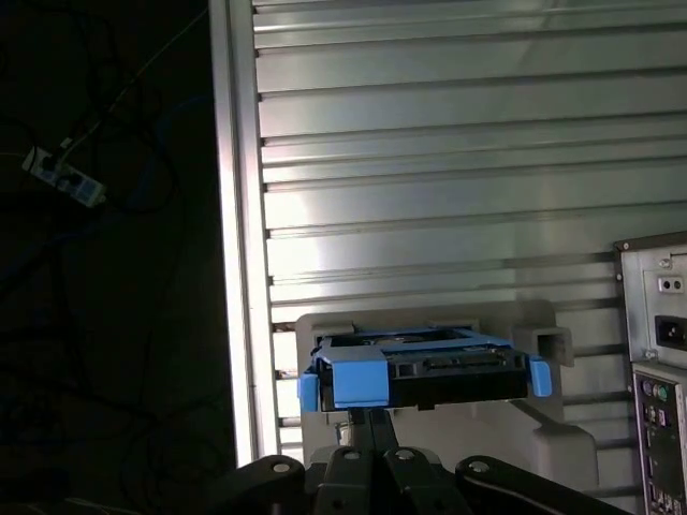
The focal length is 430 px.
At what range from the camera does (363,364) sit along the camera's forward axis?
199 mm

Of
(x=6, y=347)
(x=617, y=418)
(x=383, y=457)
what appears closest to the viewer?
(x=383, y=457)

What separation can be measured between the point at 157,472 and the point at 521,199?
1.23m

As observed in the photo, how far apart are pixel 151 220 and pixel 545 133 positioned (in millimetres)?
1084

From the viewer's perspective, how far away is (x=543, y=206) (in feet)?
1.20

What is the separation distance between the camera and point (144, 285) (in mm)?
1175

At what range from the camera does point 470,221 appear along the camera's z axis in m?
0.36

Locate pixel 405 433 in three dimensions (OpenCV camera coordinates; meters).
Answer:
(0.051, 0.141, 0.348)

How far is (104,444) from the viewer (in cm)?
116.1

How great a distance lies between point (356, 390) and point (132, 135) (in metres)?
1.24

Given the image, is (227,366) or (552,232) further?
(227,366)

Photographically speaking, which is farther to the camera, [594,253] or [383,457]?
[594,253]

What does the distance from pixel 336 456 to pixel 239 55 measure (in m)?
0.36

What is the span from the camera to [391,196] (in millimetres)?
363

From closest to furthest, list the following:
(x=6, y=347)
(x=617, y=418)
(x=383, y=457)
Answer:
(x=383, y=457)
(x=617, y=418)
(x=6, y=347)

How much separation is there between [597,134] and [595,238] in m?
0.09

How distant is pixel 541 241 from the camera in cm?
36.3

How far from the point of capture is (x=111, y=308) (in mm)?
1169

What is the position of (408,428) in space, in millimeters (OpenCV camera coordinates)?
(53, 136, 348)

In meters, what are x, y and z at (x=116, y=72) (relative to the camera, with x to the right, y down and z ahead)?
(-0.648, -0.545, 1.199)

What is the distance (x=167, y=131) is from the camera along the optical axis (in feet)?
3.93

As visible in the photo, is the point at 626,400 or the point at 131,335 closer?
the point at 626,400

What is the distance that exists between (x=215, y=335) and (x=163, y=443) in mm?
333
